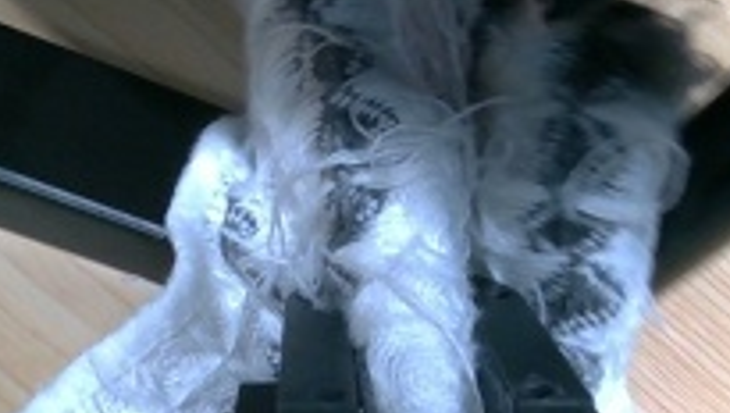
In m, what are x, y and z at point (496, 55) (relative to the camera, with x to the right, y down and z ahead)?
(0.018, -0.020, 0.107)

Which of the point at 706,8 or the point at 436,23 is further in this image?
the point at 706,8

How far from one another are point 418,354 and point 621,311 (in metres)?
0.031

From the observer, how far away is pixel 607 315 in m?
0.097

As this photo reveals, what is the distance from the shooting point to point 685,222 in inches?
3.96

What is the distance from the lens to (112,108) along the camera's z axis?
0.351 feet

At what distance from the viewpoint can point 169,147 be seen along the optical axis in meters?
0.106

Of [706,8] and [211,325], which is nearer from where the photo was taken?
[211,325]

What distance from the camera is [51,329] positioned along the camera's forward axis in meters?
0.112

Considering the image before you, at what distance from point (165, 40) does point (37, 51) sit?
2.7 centimetres

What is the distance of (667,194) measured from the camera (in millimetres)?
99

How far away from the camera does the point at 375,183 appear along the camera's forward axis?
9.2 cm

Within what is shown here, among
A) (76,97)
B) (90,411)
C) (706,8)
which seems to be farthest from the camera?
(706,8)

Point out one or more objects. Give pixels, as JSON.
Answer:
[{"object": "bunched white lace cloth", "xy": [414, 161]}]

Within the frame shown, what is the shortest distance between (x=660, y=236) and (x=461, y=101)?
32mm

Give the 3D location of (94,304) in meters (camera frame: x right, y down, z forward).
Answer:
(-0.039, 0.014, 0.110)

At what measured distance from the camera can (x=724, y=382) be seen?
5.98 inches

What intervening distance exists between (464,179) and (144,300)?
43mm
